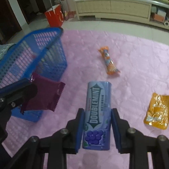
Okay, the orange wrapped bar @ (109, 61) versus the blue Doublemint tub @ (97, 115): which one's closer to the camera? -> the blue Doublemint tub
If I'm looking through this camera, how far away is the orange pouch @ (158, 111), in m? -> 0.186 meters
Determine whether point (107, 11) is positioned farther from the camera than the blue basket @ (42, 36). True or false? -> true
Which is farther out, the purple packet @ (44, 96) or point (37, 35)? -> point (37, 35)
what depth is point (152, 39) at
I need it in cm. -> 92.9 centimeters
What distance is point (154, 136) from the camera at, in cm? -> 16.8 centimeters
